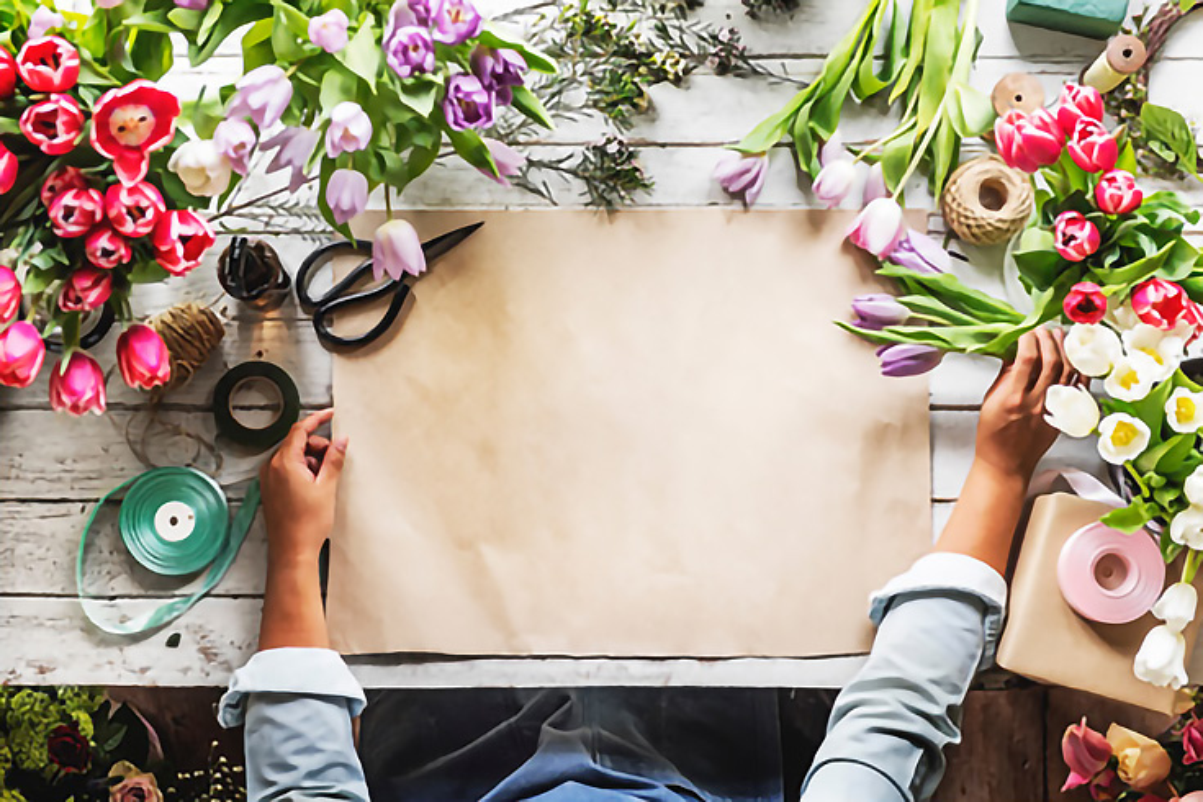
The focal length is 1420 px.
* **the wrapping paper distance from viewpoint:** 4.9 feet
* **the ribbon roll located at (171,539) distance from viewpoint:** 4.8 feet
* **the twine spool located at (987,202) distance from viewpoint:** 4.9 feet
* **the pink ribbon spool located at (1110,573) distance from viewpoint:** 4.7 feet
* **the dark green tape roll located at (246,431) distance from viewpoint:** 4.9 feet
* **the black scissors distance from viewpoint:** 4.8 feet
